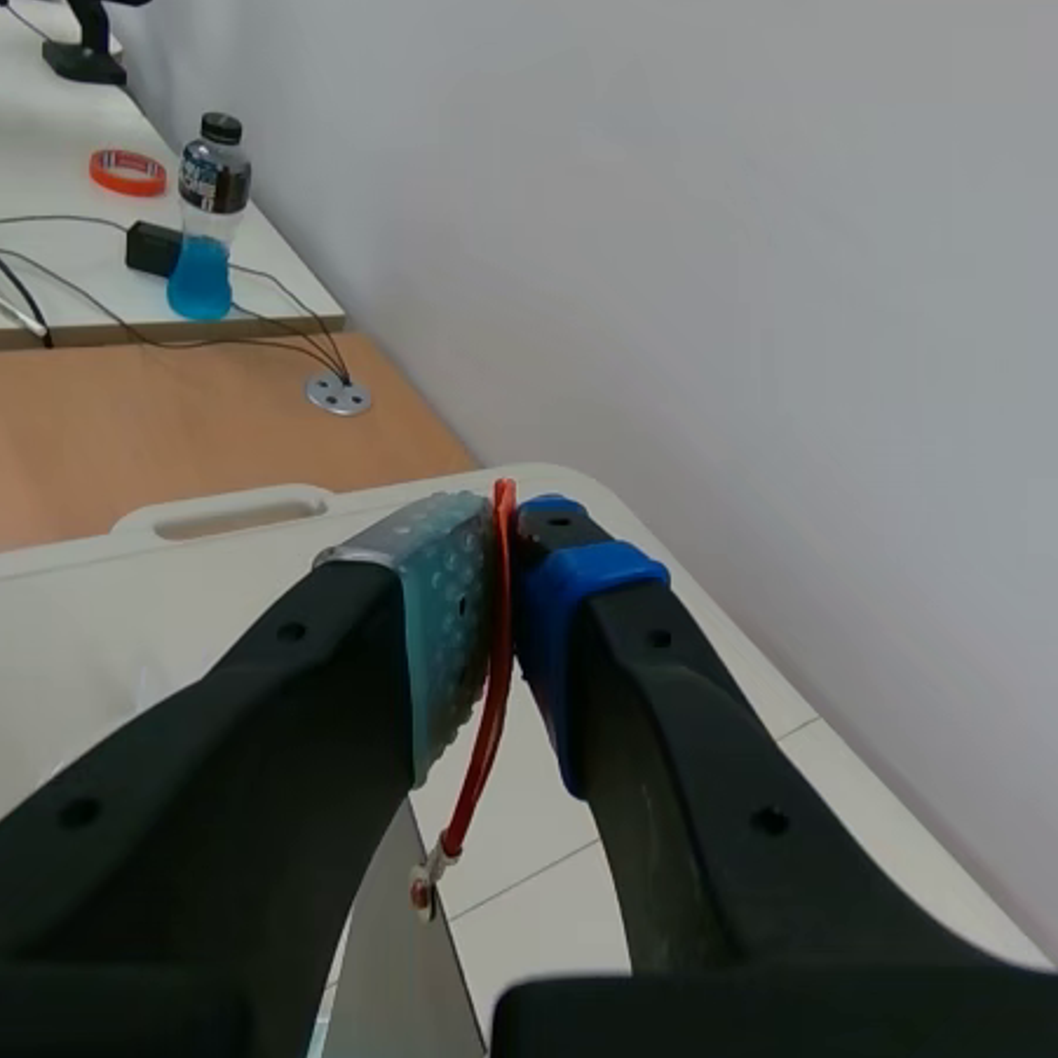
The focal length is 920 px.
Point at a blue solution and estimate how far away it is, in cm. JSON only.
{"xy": [198, 292], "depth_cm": 102.2}
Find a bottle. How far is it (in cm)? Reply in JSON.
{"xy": [214, 165], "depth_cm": 92.6}
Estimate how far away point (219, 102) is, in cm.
130.9
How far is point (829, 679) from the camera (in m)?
0.747
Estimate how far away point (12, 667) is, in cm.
42.4
